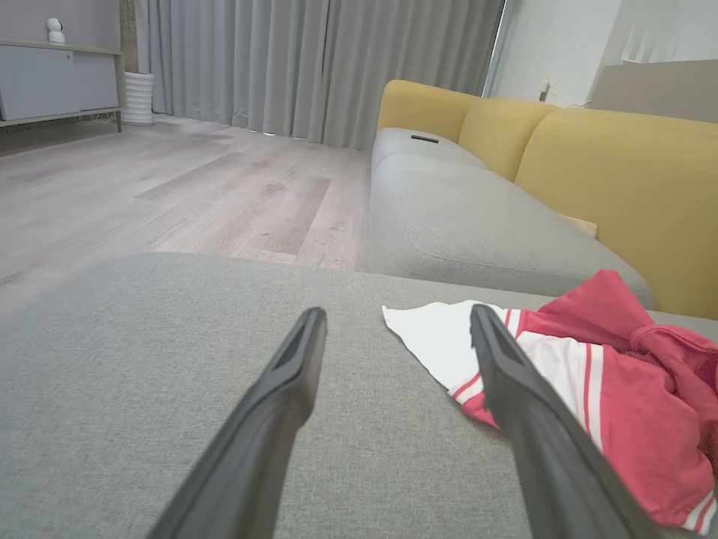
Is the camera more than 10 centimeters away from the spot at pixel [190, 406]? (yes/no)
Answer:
yes
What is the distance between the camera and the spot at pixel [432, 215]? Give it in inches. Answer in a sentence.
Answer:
Looking through the camera, the spot at pixel [432, 215] is about 31.7 inches away.
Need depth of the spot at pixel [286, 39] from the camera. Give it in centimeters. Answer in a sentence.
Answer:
The distance from the camera to the spot at pixel [286, 39] is 334.3 centimeters.
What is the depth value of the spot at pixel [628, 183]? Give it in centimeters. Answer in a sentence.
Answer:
The camera is separated from the spot at pixel [628, 183] by 89.2 centimeters.
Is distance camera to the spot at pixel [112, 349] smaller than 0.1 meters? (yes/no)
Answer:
no
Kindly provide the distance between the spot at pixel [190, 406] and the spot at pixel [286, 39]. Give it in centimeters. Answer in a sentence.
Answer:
Going straight from the spot at pixel [190, 406] to the spot at pixel [286, 39] covers 378.8 centimeters.
